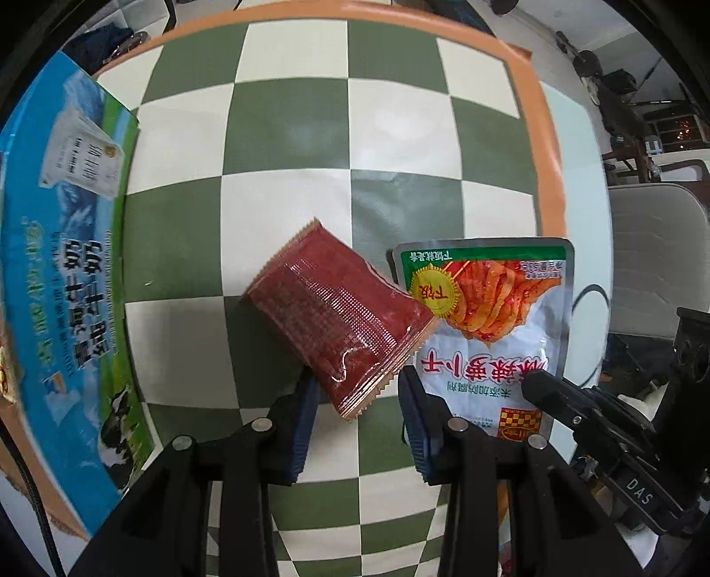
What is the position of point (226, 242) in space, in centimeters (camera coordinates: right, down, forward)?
(-7.3, -3.3, 13.7)

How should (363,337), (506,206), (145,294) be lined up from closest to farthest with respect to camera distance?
(363,337), (145,294), (506,206)

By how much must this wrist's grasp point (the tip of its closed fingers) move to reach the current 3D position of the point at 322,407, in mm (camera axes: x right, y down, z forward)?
(-21, 32, 32)

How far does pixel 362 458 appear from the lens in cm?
17.4

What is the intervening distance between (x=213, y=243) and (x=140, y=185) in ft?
0.230

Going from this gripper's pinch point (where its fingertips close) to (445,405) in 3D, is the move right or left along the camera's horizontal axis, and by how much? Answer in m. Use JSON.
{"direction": "right", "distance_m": 0.030}

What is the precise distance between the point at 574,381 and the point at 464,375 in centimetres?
20.2

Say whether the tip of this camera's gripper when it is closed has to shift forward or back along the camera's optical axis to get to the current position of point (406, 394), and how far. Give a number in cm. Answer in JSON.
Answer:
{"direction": "back", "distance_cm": 3.2}

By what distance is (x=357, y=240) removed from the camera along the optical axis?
15.2 centimetres

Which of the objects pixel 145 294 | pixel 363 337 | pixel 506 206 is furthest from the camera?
pixel 506 206

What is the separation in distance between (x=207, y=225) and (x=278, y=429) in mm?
118

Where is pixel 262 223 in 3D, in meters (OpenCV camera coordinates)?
(-0.052, -0.044, 0.140)

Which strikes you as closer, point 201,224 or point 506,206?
point 201,224

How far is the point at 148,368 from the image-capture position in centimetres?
13.5

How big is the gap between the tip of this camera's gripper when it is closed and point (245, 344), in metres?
0.067

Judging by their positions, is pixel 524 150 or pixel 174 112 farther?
pixel 524 150

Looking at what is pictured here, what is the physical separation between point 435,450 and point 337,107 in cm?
18.0

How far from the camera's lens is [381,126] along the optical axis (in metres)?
0.145

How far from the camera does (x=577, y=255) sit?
0.193m

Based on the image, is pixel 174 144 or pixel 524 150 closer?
pixel 174 144

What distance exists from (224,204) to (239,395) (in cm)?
11.4

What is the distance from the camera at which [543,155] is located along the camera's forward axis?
0.172 meters

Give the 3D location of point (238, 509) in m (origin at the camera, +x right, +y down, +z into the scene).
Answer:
(-0.027, 0.046, 0.044)

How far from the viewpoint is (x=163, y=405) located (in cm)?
14.0

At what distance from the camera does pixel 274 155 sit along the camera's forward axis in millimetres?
135

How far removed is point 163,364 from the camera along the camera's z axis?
5.39 inches
